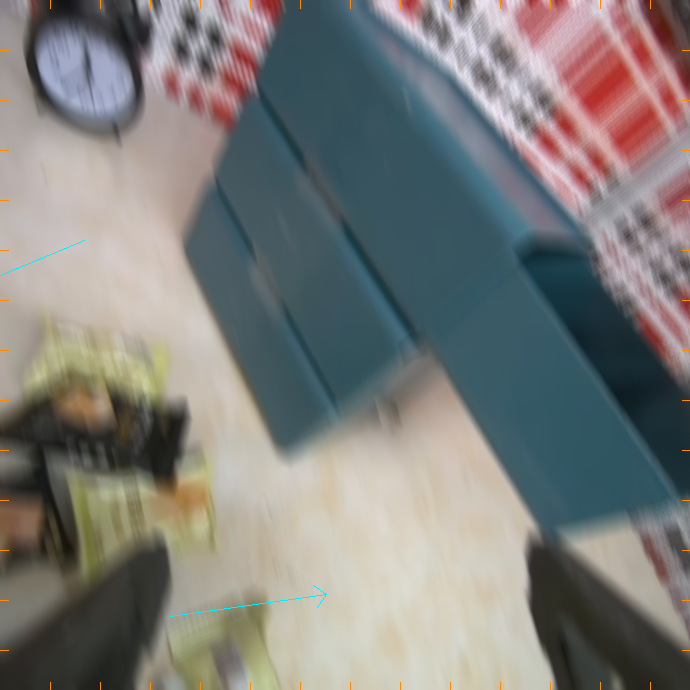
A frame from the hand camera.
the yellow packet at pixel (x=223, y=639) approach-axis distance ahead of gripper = 2.1 inches
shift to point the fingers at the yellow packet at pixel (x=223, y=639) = 2.5 inches left, 5.4 inches down
